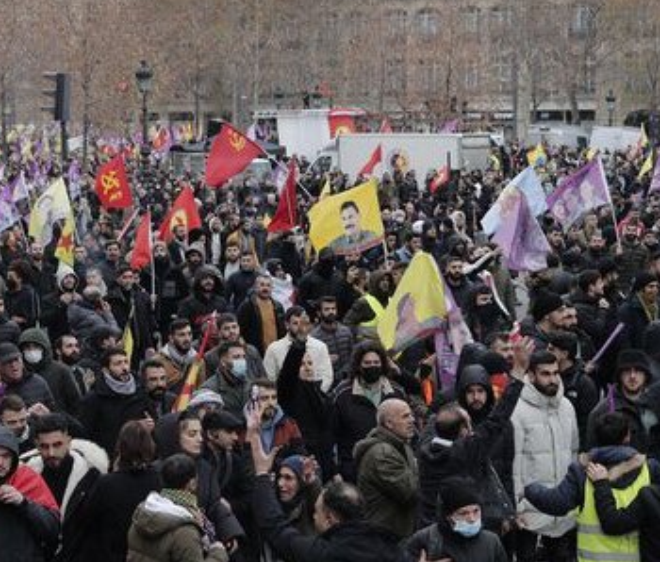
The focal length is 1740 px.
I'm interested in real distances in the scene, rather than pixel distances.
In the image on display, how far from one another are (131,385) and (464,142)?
33202mm

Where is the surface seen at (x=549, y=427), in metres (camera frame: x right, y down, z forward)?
(1.12, 0.75, 8.81)

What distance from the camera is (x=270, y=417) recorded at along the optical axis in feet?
29.3

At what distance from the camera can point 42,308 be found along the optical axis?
14.6m

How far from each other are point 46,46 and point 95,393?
5279 cm

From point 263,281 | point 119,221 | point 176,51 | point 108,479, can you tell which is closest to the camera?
point 108,479

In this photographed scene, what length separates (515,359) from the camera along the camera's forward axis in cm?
911

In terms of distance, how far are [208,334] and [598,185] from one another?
8.76 meters

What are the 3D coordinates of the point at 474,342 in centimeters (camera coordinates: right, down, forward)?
(103, 44, 1241)

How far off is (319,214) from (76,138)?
5907 cm

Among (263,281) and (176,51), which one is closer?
(263,281)

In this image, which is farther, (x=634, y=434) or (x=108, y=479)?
(x=634, y=434)

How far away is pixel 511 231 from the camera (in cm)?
1595

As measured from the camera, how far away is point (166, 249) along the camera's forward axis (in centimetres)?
1750

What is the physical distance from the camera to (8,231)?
1975 centimetres

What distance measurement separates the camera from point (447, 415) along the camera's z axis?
802 cm

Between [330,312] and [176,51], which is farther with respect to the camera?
[176,51]

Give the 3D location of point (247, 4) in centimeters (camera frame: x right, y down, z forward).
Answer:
(-353, -1192, 7529)

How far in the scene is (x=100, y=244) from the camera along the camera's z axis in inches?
827

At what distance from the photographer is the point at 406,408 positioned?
7868 millimetres

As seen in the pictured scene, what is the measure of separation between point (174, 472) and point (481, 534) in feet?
4.23

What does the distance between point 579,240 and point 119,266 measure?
546 cm

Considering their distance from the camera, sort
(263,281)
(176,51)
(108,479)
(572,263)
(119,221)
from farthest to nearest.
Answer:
(176,51)
(119,221)
(572,263)
(263,281)
(108,479)
